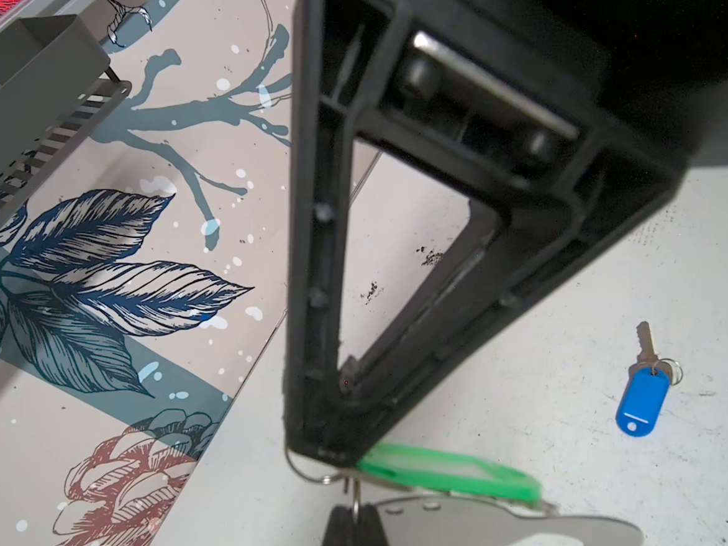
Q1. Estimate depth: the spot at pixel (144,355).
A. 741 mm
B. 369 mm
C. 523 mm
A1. C.

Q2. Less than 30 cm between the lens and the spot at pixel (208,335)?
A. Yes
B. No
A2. B.

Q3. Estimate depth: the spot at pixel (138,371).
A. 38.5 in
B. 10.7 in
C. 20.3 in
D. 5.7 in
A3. C.

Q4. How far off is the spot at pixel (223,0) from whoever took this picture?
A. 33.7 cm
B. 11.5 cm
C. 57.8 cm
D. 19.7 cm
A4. C.

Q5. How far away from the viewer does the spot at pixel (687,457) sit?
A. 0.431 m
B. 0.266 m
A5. B.

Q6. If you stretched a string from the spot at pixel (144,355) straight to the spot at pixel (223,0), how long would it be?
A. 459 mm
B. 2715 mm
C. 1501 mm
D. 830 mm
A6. A.

